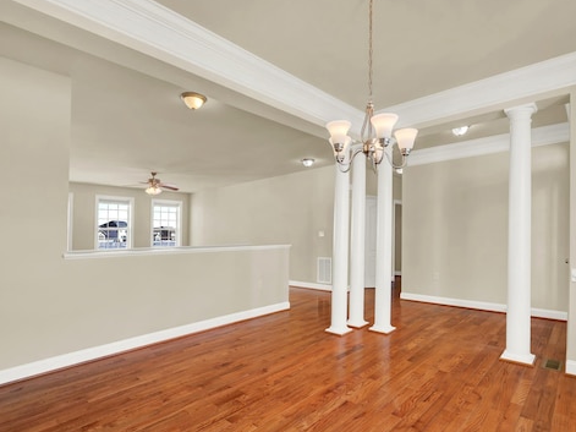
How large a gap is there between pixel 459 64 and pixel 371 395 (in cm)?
296

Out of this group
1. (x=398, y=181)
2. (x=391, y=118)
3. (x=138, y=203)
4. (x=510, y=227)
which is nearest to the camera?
(x=391, y=118)

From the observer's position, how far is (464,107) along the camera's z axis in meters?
3.42

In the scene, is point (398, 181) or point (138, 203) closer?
point (398, 181)

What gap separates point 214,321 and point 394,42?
376 cm

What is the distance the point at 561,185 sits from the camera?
4.53m

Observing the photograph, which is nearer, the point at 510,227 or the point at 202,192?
the point at 510,227

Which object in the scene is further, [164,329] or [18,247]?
[164,329]

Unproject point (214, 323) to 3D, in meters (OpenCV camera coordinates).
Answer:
(-0.97, 1.46, 4.33)

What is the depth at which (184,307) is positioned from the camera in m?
4.03

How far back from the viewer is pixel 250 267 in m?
4.92

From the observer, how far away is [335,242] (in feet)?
14.1

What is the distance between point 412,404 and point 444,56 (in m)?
2.86

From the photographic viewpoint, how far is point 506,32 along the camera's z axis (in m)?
2.48

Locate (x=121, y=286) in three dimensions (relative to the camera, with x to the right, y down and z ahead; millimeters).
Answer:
(-1750, 761, 3483)

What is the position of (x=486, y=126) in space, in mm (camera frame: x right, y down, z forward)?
(2828, -1259, 4544)

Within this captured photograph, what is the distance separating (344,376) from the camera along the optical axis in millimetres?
2789

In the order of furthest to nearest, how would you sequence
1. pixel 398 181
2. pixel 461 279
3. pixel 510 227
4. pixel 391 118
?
1. pixel 398 181
2. pixel 461 279
3. pixel 510 227
4. pixel 391 118

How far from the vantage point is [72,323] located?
3.11 m

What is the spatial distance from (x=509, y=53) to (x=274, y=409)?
11.3 ft

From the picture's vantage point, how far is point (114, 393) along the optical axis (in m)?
2.53

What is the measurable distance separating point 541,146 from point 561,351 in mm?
3012

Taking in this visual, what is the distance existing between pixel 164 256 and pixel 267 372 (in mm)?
1889
